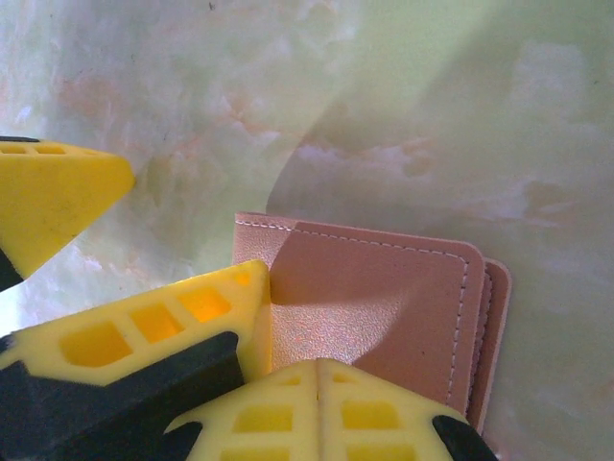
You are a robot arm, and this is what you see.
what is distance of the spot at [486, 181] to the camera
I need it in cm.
About 9cm.

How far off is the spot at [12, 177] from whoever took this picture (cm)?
14cm.

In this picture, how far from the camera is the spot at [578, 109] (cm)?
The spot at [578, 109] sits about 7cm away.

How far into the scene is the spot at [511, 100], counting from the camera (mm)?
Around 81mm.

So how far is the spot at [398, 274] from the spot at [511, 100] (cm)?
Straight line: 5cm.

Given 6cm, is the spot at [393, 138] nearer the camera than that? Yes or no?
no

